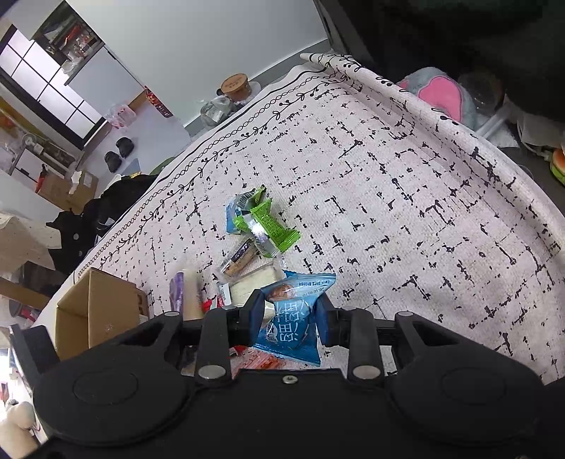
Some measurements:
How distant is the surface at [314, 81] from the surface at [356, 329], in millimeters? 356 millimeters.
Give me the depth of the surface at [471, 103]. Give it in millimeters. 204 millimeters.
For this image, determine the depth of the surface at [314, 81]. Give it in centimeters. 33.5 centimeters.
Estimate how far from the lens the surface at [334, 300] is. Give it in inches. 8.9 inches.
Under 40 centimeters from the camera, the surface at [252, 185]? Yes.
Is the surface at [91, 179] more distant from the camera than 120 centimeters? Yes.
